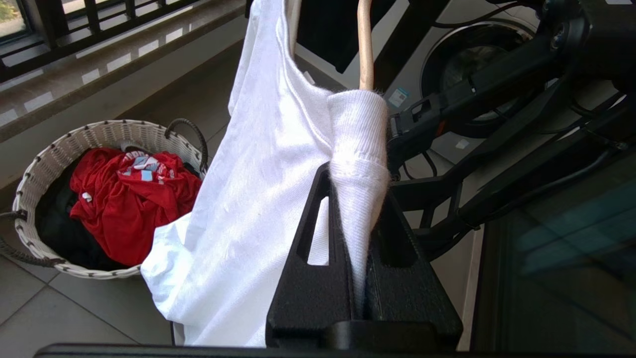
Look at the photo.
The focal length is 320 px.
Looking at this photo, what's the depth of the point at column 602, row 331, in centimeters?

Looks like 114.0 cm.

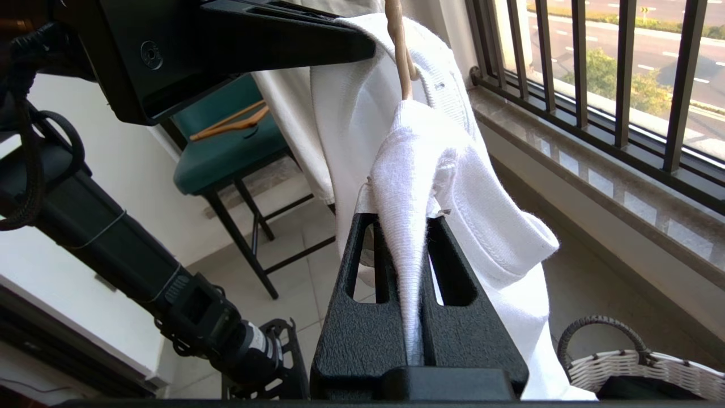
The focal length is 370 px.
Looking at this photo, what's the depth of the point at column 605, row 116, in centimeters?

Looks like 93.2 cm.

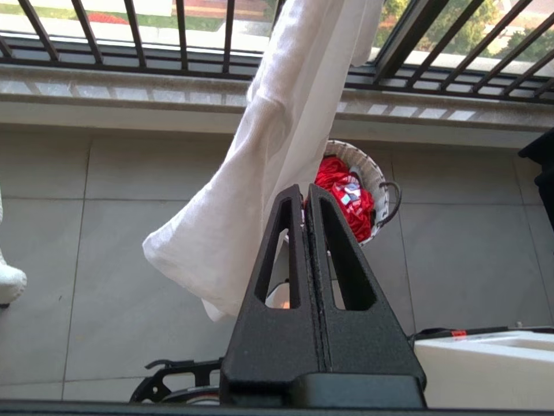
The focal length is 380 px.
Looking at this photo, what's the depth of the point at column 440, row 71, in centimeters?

Looks like 132.5 cm.

